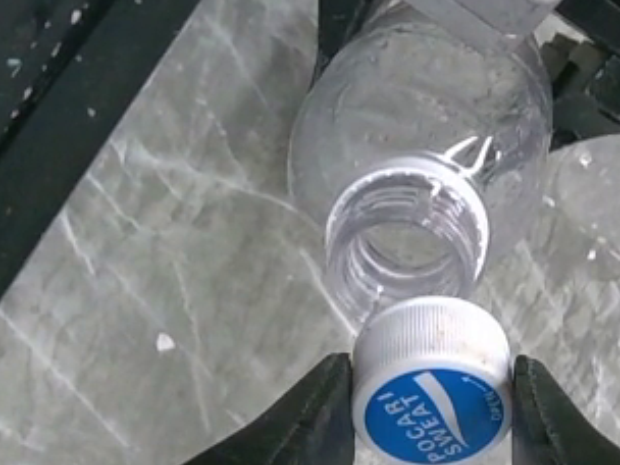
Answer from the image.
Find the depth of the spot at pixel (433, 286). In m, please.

0.146

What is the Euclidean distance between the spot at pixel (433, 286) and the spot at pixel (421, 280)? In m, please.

0.003

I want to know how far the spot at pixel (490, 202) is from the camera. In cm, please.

16.6

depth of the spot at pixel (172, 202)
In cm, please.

39.7

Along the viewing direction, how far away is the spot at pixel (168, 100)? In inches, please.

15.2

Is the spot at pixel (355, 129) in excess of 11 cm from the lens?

Yep.

